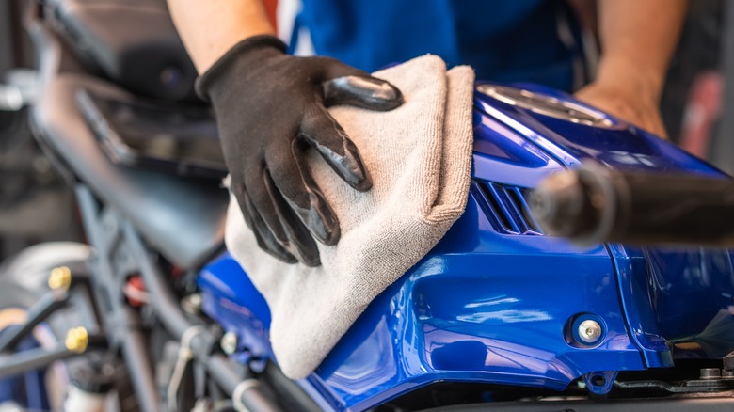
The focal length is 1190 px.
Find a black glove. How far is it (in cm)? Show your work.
Position in the image: (283, 135)
Opposite edges: (276, 38), (302, 261)
Size in the image = sqrt((302 - 276)^2 + (261 - 38)^2) = 225 px
Actual size ≈ 18.9 cm
Depth = focal length * actual size / size in the image = 1190 * 18.9 / 225 = 100.0 cm
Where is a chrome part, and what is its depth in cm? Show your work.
Position in the image: (547, 105)
Opposite edges: (477, 87), (614, 123)
Size in the image = sqrt((614 - 477)^2 + (123 - 87)^2) = 142 px
Actual size ≈ 12.4 cm
Depth = focal length * actual size / size in the image = 1190 * 12.4 / 142 = 103.9 cm
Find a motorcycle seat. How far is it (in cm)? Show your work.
Position in the image: (132, 189)
Opposite edges: (39, 97), (216, 251)
Size in the image = sqrt((216 - 39)^2 + (251 - 97)^2) = 235 px
Actual size ≈ 27.6 cm
Depth = focal length * actual size / size in the image = 1190 * 27.6 / 235 = 139.8 cm
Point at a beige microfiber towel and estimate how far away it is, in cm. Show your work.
Position in the image: (374, 216)
Opposite edges: (276, 357), (468, 67)
Size in the image = sqrt((468 - 276)^2 + (357 - 67)^2) = 348 px
Actual size ≈ 27.9 cm
Depth = focal length * actual size / size in the image = 1190 * 27.9 / 348 = 95.4 cm
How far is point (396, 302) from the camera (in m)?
0.936
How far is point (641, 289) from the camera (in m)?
0.877
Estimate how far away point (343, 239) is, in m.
0.941
